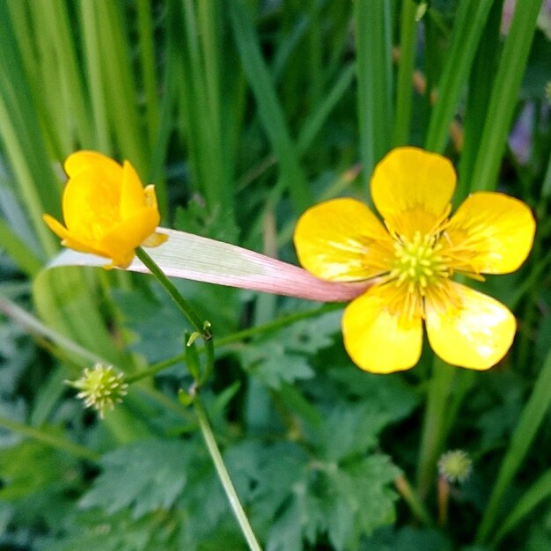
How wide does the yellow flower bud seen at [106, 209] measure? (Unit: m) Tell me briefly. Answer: I'd put it at 0.012 m.
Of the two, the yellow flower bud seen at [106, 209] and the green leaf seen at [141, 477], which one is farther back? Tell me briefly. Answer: The more distant is the green leaf.
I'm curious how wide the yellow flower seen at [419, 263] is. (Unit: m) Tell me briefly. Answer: Close to 0.024 m.
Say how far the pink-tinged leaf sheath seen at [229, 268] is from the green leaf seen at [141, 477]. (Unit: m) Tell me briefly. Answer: Around 0.037 m, point to point.
